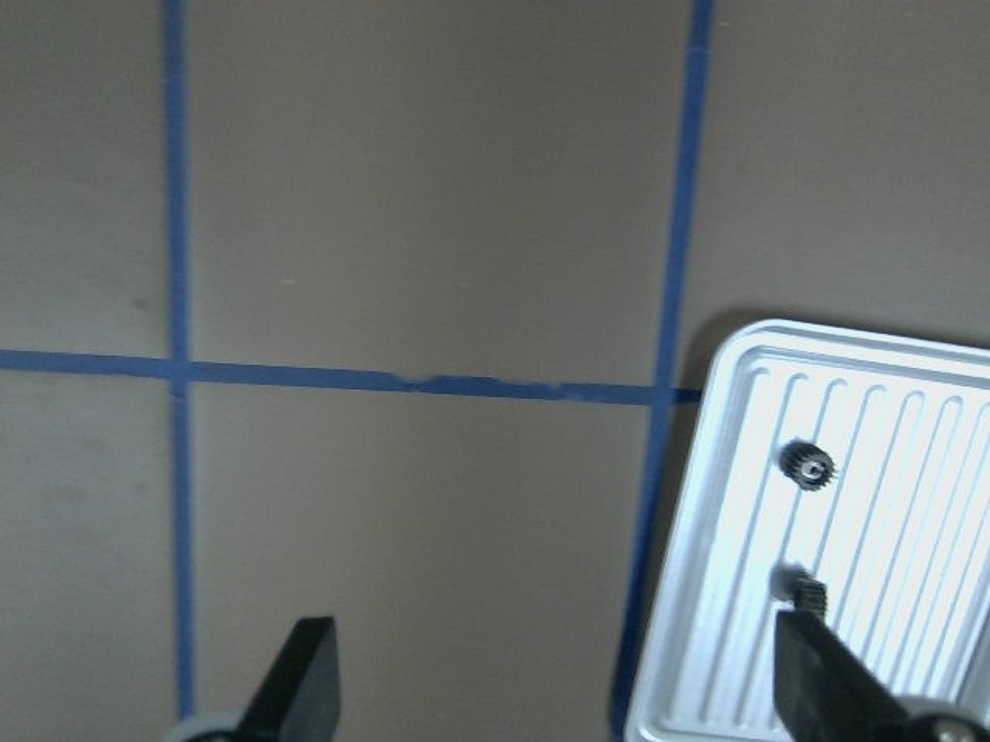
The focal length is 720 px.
* **the small black toothed gear near [806, 464] separation from fingertips:** 9.4 inches
* **the pale silvery ridged metal tray near [891, 534] fingertip range:** 11.5 inches
